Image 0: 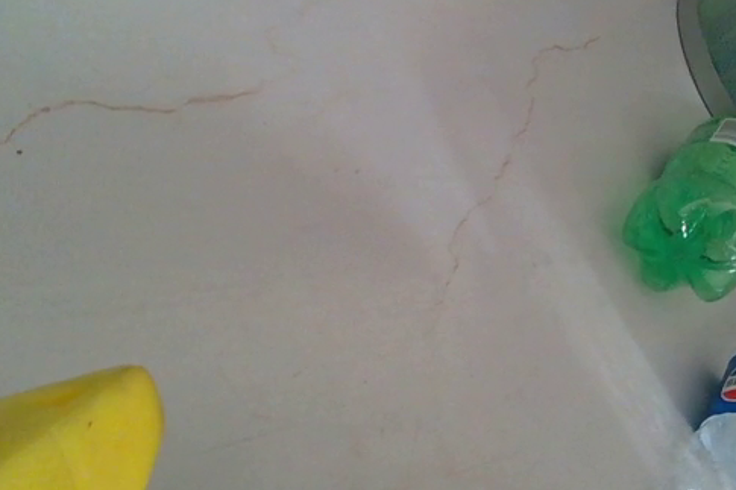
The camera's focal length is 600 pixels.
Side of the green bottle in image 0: right.
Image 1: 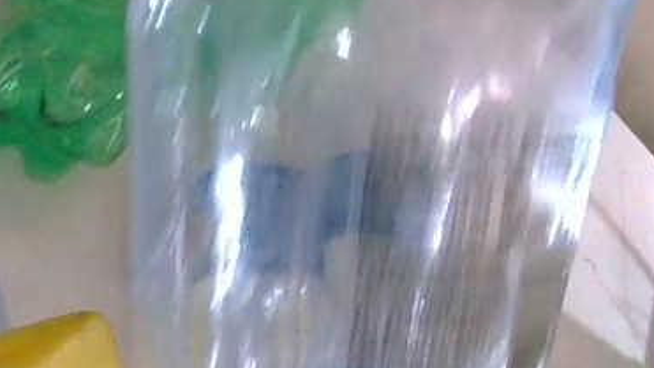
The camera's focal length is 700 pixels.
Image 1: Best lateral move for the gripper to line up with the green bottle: left.
